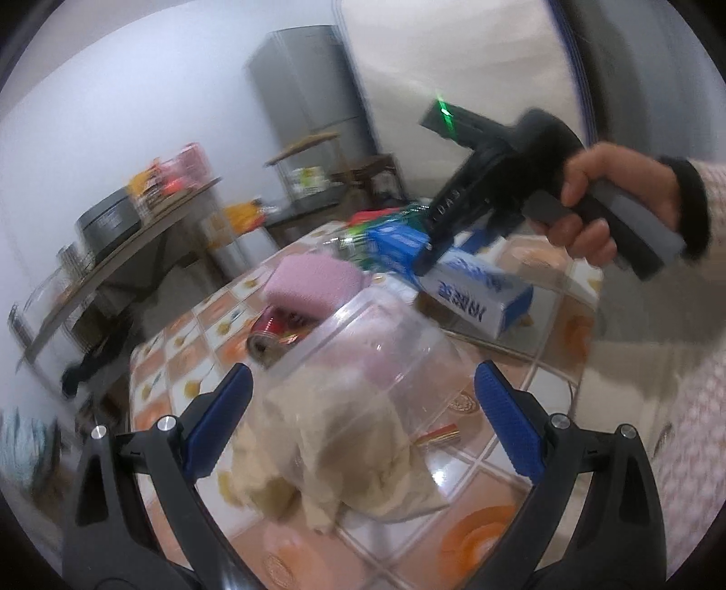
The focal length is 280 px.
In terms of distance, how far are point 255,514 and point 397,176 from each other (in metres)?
1.765

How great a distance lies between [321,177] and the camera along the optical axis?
184.9 centimetres

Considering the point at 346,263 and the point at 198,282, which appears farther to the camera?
the point at 198,282

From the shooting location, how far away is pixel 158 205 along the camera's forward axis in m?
0.753

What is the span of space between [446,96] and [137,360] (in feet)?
6.069

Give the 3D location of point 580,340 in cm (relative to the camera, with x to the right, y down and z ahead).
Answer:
(20.2, 4.8, 20.4)

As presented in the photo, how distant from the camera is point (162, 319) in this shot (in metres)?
1.105

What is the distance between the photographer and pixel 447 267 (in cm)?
24.6

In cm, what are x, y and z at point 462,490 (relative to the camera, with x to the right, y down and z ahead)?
(6.5, 13.5, 14.6)

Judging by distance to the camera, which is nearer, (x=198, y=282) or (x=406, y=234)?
(x=406, y=234)

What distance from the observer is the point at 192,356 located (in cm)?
40.9

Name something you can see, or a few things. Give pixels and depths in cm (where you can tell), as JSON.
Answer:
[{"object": "crumpled cream cloth", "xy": [354, 454], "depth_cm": 15.9}, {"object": "pink sponge", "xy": [313, 282], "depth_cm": 28.5}, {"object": "grey fridge", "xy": [308, 91], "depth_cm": 159.6}, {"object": "clear plastic container", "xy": [389, 358]}, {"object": "red can", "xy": [277, 331], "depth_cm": 26.8}, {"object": "grey cooker", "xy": [108, 223]}]

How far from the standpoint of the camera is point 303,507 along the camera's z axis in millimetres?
166

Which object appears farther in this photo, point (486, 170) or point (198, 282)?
point (198, 282)

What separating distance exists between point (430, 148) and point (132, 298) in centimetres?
222.0

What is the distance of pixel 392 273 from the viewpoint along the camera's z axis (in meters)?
0.332

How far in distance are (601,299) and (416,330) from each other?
23.6cm

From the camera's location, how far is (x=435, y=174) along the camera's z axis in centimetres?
169.9
